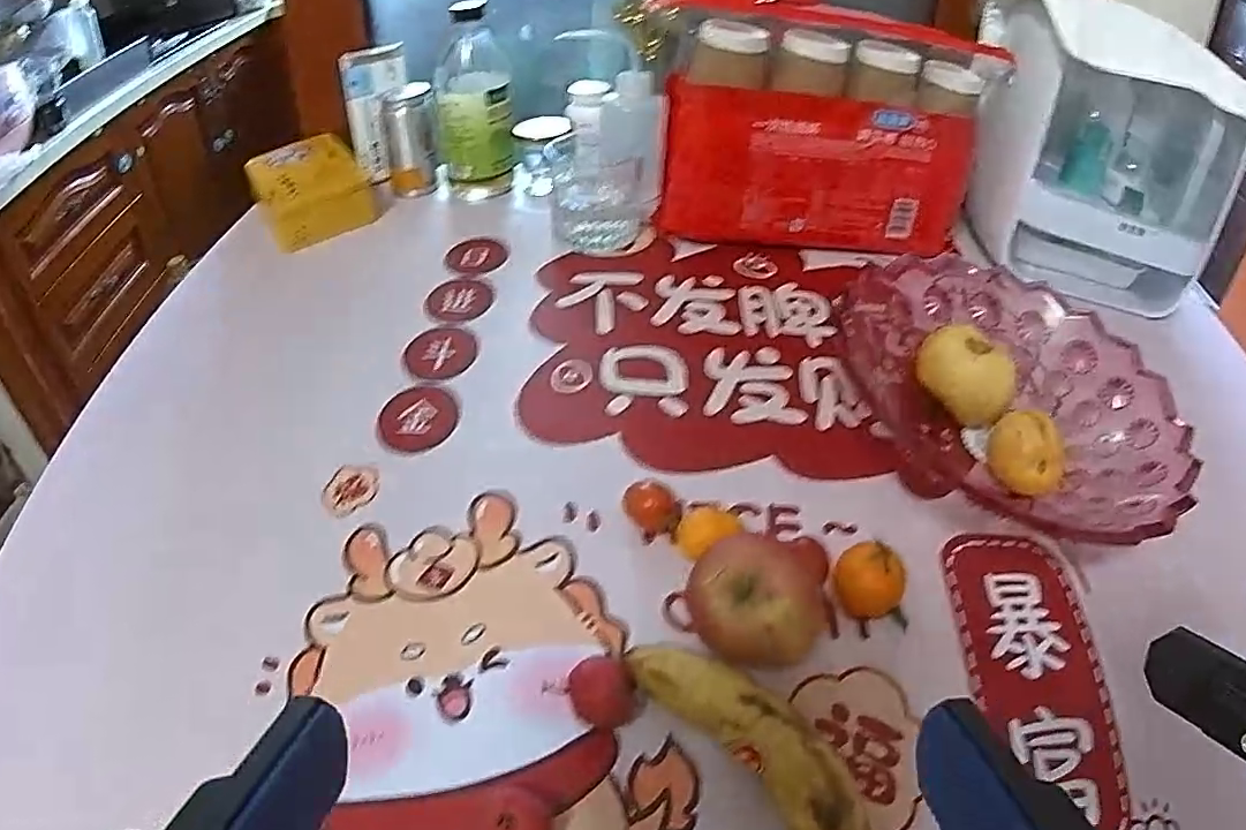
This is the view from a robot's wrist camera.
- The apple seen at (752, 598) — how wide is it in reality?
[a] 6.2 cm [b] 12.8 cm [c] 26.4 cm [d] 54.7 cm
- a
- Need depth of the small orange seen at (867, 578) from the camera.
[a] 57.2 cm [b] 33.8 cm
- b
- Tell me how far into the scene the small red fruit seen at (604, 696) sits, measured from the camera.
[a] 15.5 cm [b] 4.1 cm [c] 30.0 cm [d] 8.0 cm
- c
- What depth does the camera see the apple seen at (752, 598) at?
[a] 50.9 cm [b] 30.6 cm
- b
